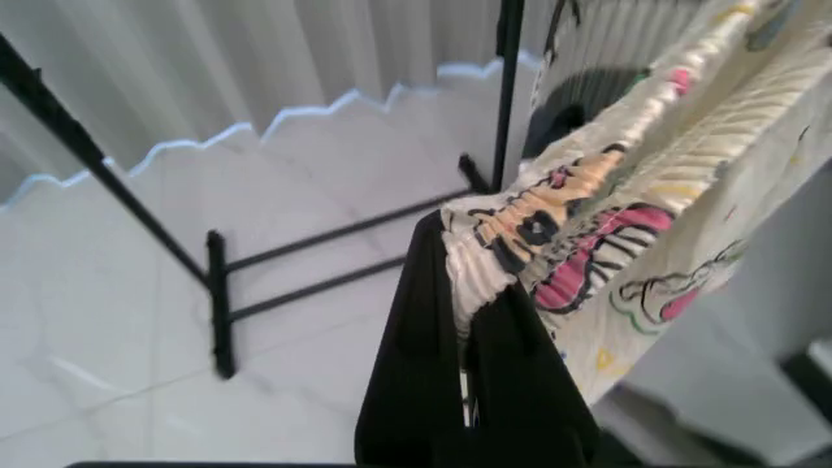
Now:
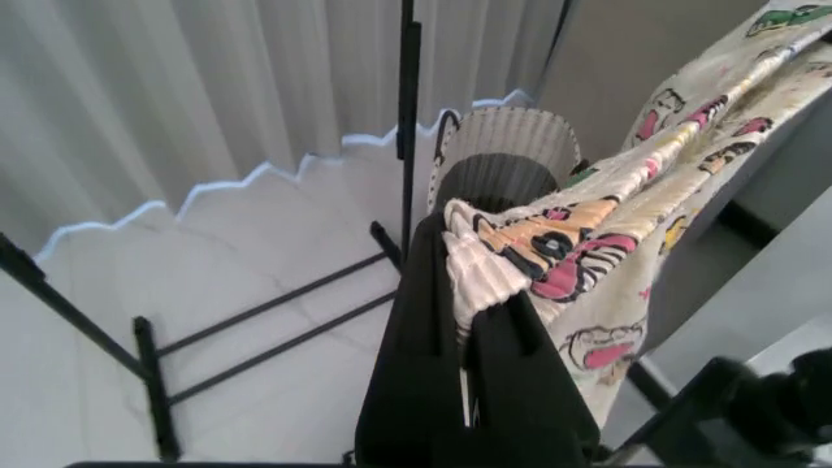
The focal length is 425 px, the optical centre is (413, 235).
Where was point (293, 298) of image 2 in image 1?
[366, 228]
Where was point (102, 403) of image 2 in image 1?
[172, 309]
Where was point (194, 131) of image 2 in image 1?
[281, 47]
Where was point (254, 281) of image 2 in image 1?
[329, 207]
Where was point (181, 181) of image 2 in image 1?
[269, 105]
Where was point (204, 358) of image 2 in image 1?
[271, 278]
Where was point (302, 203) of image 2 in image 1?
[387, 133]
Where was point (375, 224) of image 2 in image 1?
[464, 158]
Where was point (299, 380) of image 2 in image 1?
[363, 313]
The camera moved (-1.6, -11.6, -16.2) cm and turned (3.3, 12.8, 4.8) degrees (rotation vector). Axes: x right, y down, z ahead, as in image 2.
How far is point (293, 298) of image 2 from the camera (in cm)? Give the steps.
In image 1: (366, 228)
Lens distortion: small
Corrected for the turn = (366, 228) rotated by (-3.3, -12.8, -4.8) degrees = (266, 261)
Disparity in y = 261 − 298 = -37 px
Pixels from centre = 261 − 235 = 26 px
Depth = (focal length × move down − pixels from centre × move ahead) / disparity = (425 × (-11.6) − 26 × (-16.2)) / (-37) = (-4930 − (-421.2)) / (-37) = -4508.8 / (-37) = 121.9 cm
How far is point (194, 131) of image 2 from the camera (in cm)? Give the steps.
In image 1: (281, 47)
Lens distortion: small
Corrected for the turn = (281, 47) rotated by (-3.3, -12.8, -4.8) degrees = (156, 74)
Disparity in y = 74 − 131 = -57 px
Pixels from centre = 74 − 235 = -161 px
Depth = (focal length × move down − pixels from centre × move ahead) / disparity = (425 × (-11.6) − (-161) × (-16.2)) / (-57) = (-4930 − 2608.2) / (-57) = -7538.2 / (-57) = 132.2 cm
